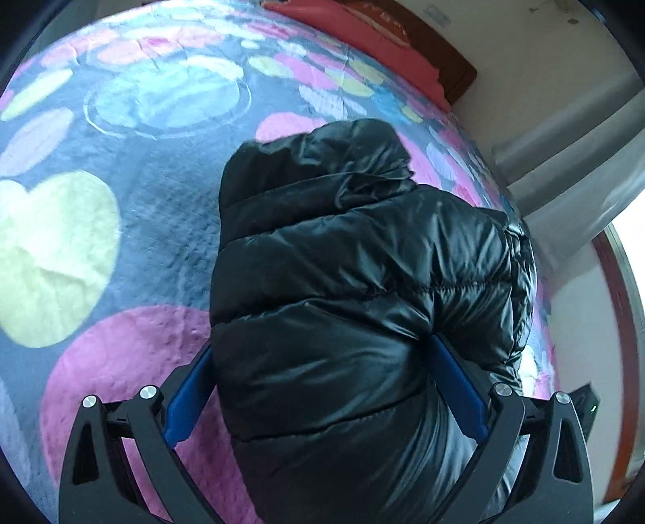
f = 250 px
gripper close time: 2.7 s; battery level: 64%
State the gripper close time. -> 2.7 s
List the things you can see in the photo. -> A glossy black quilted garment, a bed with a colourful patterned cover, a red pillow, a grey curtain and a black and blue gripper are in view.
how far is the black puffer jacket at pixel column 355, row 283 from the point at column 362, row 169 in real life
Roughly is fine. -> Approx. 5 centimetres
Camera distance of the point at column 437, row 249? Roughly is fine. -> Approx. 9 centimetres
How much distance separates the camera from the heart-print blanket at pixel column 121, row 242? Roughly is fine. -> Approx. 9 centimetres
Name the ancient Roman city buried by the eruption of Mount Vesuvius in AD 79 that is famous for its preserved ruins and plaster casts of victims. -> Pompeii
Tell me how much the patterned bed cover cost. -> I can't tell what the bed cover cost from a photo.
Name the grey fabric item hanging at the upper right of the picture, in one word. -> Curtain
